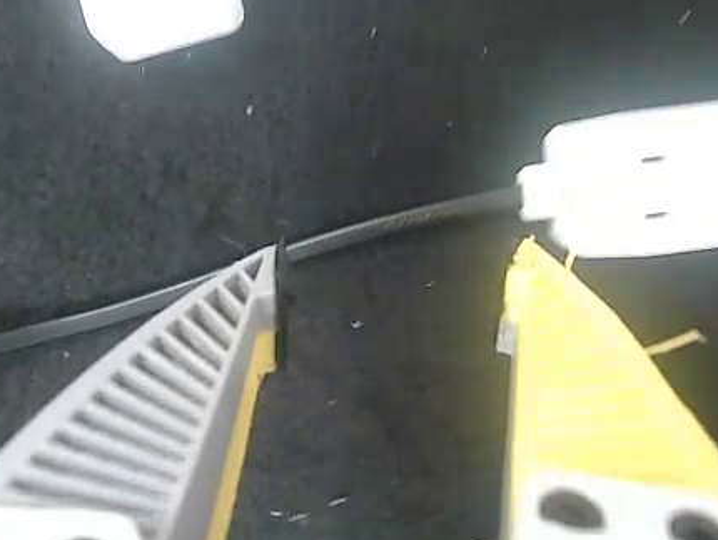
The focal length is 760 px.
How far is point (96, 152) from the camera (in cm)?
16.9
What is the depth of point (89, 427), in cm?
8.6
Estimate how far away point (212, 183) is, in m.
0.171
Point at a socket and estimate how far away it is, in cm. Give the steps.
Pixel: (675, 176)
Opposite edges: (651, 107), (668, 255)
Size in pixels = √((668 - 651)² + (255 - 107)²) = 149 px
Real size ≈ 3.2 cm
Distance from the camera = focal length × real size / size in pixels = 760 × 3.2 / 149 = 16.3 cm
